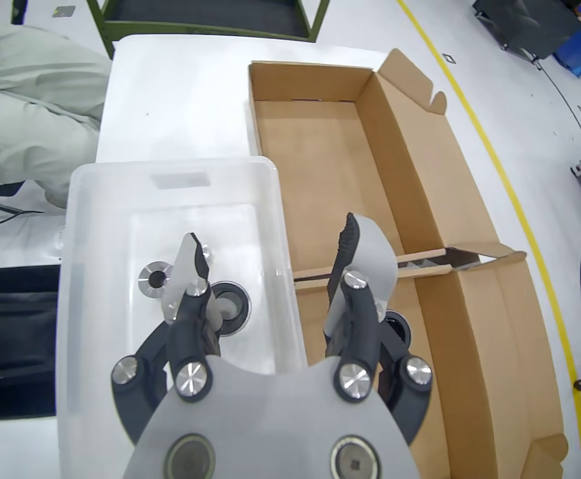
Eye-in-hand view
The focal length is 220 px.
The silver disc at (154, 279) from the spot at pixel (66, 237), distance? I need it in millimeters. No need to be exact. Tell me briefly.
About 85 mm.
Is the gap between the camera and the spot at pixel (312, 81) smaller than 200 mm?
no
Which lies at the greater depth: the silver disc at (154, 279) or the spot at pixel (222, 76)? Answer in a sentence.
The more distant is the spot at pixel (222, 76).
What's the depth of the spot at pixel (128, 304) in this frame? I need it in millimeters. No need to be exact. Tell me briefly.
Close to 255 mm.
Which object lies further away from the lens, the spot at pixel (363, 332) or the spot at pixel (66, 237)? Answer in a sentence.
The more distant is the spot at pixel (66, 237).
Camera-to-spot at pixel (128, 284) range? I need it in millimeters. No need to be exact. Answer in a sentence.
It's 261 mm away.
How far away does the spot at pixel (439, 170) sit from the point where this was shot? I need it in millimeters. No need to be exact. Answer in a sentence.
It's roughly 354 mm from the lens.
